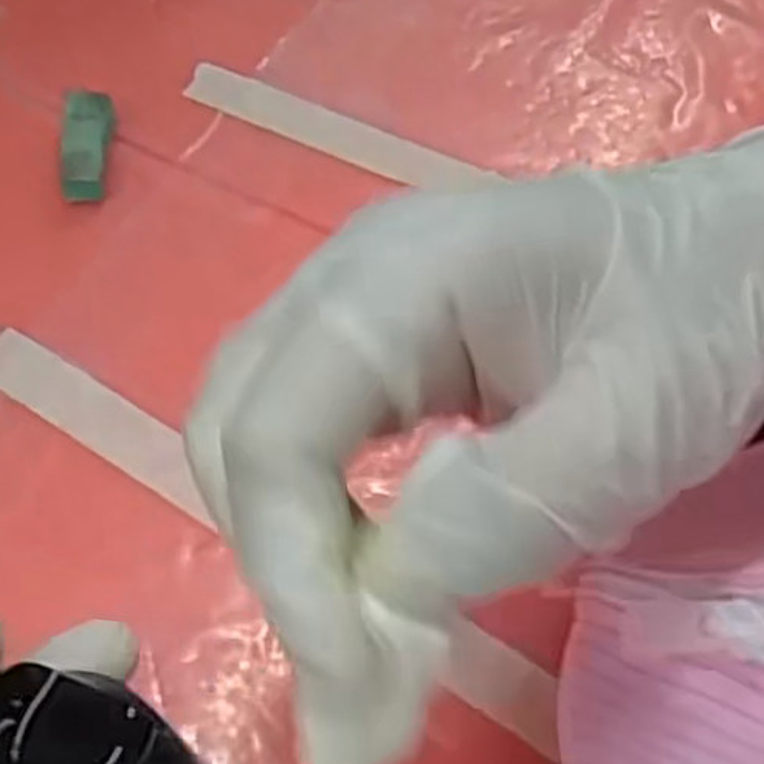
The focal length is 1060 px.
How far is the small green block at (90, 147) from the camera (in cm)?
36.5
